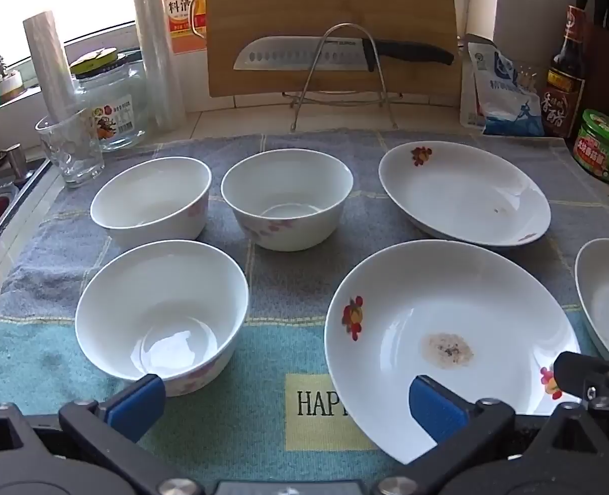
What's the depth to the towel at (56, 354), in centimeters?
23.4 cm

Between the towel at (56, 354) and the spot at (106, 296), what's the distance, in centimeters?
8.2 cm

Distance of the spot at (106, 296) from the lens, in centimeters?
21.7 cm

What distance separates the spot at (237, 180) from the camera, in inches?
12.5 in

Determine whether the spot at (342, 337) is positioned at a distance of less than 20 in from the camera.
Yes

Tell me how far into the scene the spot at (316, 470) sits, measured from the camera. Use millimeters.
177 mm

